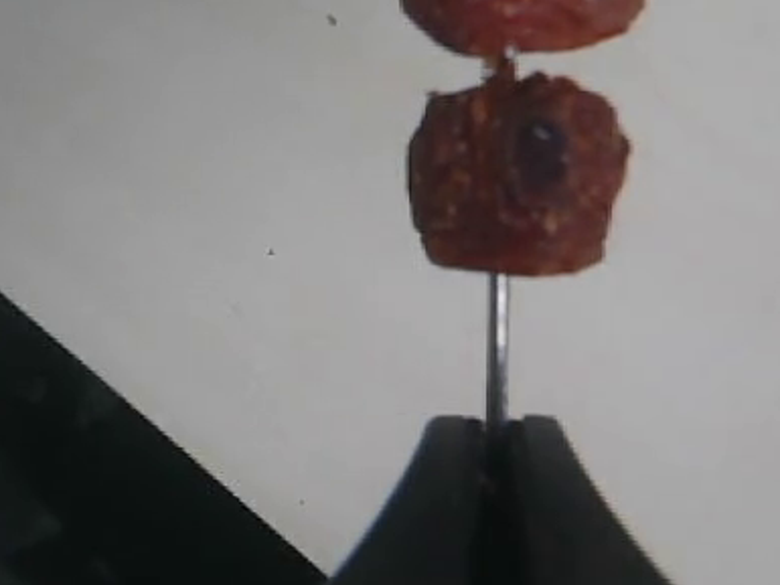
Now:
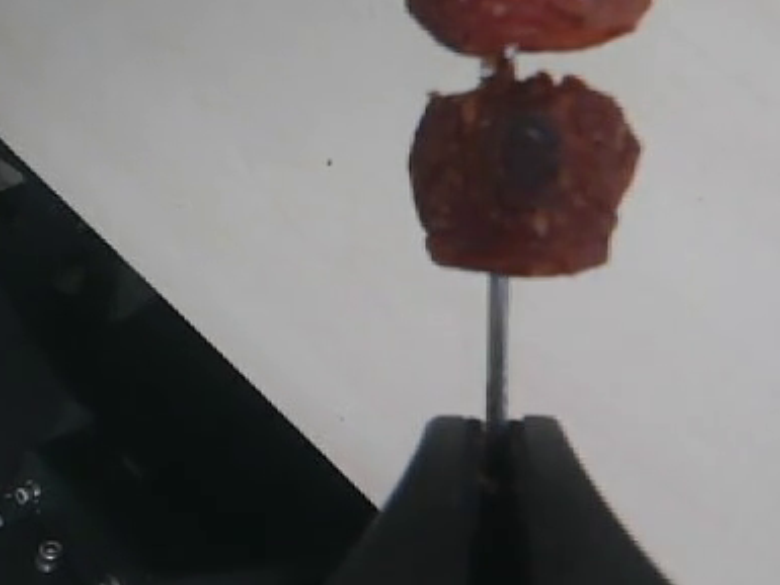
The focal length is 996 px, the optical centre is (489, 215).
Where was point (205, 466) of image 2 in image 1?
[174, 563]
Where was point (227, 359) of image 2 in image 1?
[187, 452]
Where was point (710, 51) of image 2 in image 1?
hidden
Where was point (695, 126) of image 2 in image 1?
hidden
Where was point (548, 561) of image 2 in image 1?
on the gripper
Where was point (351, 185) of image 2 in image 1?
[293, 273]
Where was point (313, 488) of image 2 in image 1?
[281, 576]
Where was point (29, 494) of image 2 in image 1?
out of view
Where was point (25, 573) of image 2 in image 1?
out of view
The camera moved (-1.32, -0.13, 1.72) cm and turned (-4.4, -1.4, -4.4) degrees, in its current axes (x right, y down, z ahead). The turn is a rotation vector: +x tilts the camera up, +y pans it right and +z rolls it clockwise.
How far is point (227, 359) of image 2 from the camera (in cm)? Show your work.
Same point in image 1: (187, 452)
Lens distortion: small
With the camera's turn undone = (187, 452) rotated by (4.4, 1.4, 4.4) degrees = (203, 349)
Disparity in x = 203 - 227 = -24 px
Pixels from centre = 203 - 489 = -286 px
Depth = (focal length × move right - pixels from centre × move ahead) / disparity = (996 × (-1.32) - (-286) × 1.72) / (-24) = (-1314.72 - (-491.92)) / (-24) = -822.8 / (-24) = 34.3 cm
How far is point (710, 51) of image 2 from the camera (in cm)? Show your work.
Same point in image 1: hidden, so can't triangulate
Depth by eye ≈ 23.7 cm
